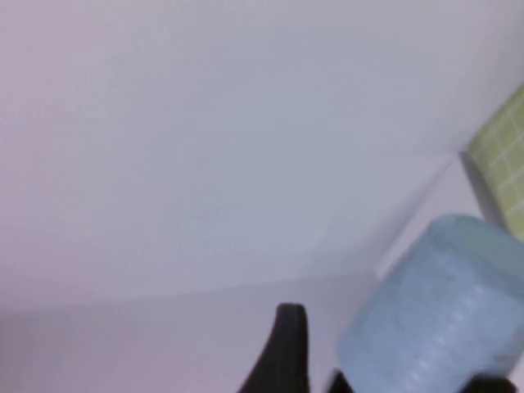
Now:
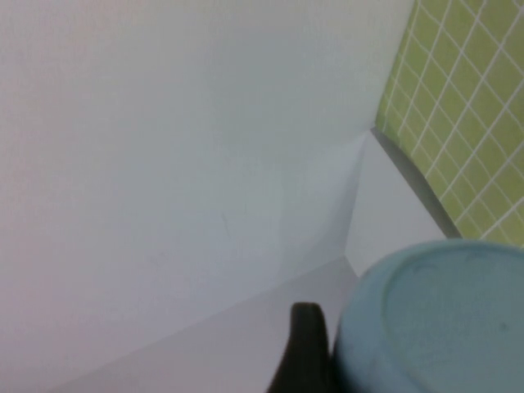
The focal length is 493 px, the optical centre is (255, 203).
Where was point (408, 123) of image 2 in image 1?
[506, 156]
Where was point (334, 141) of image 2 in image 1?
[429, 150]
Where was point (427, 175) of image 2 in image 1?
[510, 212]
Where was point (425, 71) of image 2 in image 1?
out of view
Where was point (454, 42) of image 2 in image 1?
out of view
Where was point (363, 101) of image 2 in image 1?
[474, 121]
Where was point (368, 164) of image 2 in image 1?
[446, 185]
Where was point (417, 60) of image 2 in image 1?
out of view
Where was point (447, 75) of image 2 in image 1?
out of view
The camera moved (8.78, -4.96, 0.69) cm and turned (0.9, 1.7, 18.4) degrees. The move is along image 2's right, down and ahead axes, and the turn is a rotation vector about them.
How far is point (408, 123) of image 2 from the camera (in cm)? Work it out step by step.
Match in image 1: (506, 156)
Lens distortion: small
Without the rotation = (506, 156) rotated by (-0.9, -1.7, -18.4) degrees = (462, 91)
Shift in x = 462 - 408 = 54 px
Pixels from centre = 462 - 255 = 207 px
Depth = (focal length * move right - pixels from centre * move ahead) / shift = (493 * 8.78 - 207 * 0.69) / 54 = (4328.54 - 142.83) / 54 = 4185.71 / 54 = 77.5 cm
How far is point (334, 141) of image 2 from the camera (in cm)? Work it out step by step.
Match in image 1: (429, 150)
Lens distortion: small
Without the rotation = (429, 150) rotated by (-0.9, -1.7, -18.4) degrees = (389, 109)
Shift in x = 389 - 334 = 55 px
Pixels from centre = 389 - 255 = 134 px
Depth = (focal length * move right - pixels from centre * move ahead) / shift = (493 * 8.78 - 134 * 0.69) / 55 = (4328.54 - 92.46) / 55 = 4236.08 / 55 = 77.0 cm
